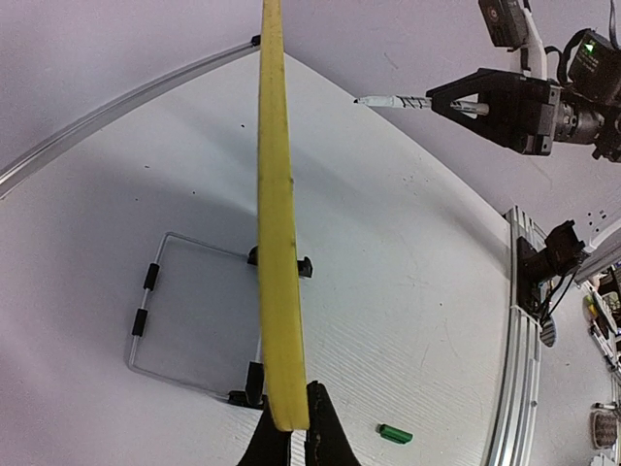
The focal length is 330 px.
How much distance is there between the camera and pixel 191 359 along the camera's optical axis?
285mm

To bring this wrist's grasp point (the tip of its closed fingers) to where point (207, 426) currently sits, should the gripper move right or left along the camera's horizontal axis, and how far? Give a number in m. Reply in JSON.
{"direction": "left", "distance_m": 0.087}

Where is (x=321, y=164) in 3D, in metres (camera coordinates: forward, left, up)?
(0.510, -0.030, 0.098)

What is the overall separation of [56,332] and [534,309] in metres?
0.724

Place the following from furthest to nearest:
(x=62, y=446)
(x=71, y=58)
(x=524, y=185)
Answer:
(x=524, y=185), (x=71, y=58), (x=62, y=446)

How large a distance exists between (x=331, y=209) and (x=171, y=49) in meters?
0.385

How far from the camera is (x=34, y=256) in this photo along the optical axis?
264mm

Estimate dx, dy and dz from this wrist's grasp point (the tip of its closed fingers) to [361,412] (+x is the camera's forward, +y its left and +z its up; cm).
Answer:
(22.3, -6.4, -14.8)

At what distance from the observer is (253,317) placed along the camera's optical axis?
33.4cm

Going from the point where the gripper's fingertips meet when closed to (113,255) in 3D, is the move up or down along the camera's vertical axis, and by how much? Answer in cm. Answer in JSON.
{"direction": "up", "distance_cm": 2.2}

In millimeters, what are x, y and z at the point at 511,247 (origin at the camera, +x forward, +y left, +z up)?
(626, -461, -44)

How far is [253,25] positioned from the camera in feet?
2.153

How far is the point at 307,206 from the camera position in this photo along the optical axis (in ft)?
1.471

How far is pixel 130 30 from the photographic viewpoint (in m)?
0.370

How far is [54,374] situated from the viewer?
22.0 centimetres

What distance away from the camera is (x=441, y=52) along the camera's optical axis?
1.849 feet

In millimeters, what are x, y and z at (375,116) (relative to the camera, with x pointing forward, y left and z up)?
(672, -156, 239)

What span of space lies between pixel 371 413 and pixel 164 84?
22.21 inches

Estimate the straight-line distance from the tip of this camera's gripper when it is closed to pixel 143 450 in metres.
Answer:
0.236

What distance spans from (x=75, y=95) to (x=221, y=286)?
333 mm

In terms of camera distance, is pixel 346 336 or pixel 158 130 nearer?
pixel 346 336

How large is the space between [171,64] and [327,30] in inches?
13.73

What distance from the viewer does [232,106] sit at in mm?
507

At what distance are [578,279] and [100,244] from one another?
104.6cm

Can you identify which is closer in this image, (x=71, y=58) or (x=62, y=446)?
(x=62, y=446)

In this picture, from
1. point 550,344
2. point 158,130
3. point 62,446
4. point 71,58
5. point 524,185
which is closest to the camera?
point 62,446
